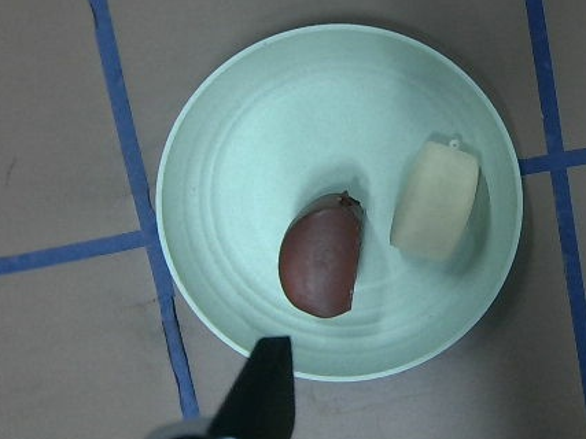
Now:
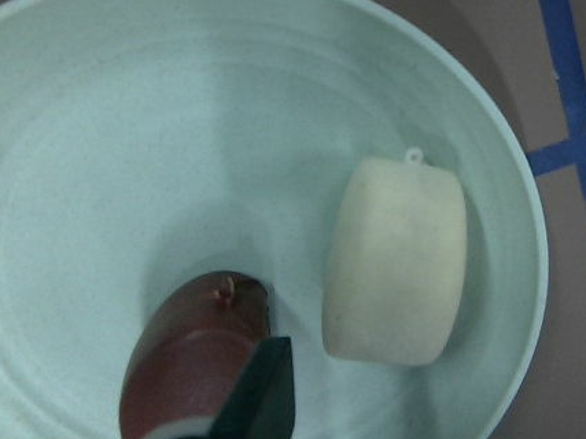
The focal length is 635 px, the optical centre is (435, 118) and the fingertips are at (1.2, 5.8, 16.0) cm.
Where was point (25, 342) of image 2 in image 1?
[229, 219]
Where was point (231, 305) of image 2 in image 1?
[346, 205]
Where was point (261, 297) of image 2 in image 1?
[360, 210]
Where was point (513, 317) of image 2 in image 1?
[499, 250]
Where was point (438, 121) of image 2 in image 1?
[471, 129]
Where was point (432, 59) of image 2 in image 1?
[472, 92]
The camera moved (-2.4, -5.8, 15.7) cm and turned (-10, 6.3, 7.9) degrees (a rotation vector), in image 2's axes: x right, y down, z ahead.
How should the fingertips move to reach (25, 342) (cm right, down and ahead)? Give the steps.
Same point in image 1: (229, 219)
Lens distortion: small
Corrected for the turn = (229, 219) rotated by (10, -6.3, -7.9) degrees = (162, 142)
Parallax in y = 142 - 342 = -200 px
Pixels from centre = 142 - 118 = 24 px
Depth = (focal length * move down - pixels from centre * move ahead) / parallax = (635 * (-5.8) - 24 * 15.7) / (-200) = (-3683 - 376.8) / (-200) = -4059.8 / (-200) = 20.3 cm
Right of the camera = (x - centre x) * depth / focal length = (25 - 435) * 20.3 / 635 = -13.1 cm
Down from the camera = (y - centre y) * depth / focal length = (342 - 118) * 20.3 / 635 = 7.2 cm
Offset = (right, down, depth) - fingertips = (-13.1, 7.2, 20.3) - (1.2, 5.8, 16.0) = (-14.3, 1.4, 4.3) cm
Between the fingers? no
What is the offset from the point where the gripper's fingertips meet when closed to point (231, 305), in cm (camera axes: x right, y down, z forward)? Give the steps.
Same point in image 1: (346, 205)
Lens distortion: small
Corrected for the turn = (346, 205) rotated by (10, -6.3, -7.9) degrees = (280, 111)
Parallax in y = 111 - 305 = -194 px
Pixels from centre = 111 - 118 = -7 px
Depth = (focal length * move down - pixels from centre * move ahead) / parallax = (635 * (-5.8) - (-7) * 15.7) / (-194) = (-3683 - (-109.9)) / (-194) = -3573.1 / (-194) = 18.4 cm
Right of the camera = (x - centre x) * depth / focal length = (231 - 435) * 18.4 / 635 = -5.9 cm
Down from the camera = (y - centre y) * depth / focal length = (305 - 118) * 18.4 / 635 = 5.4 cm
Offset = (right, down, depth) - fingertips = (-5.9, 5.4, 18.4) - (1.2, 5.8, 16.0) = (-7.1, -0.4, 2.4) cm
Between the fingers? no
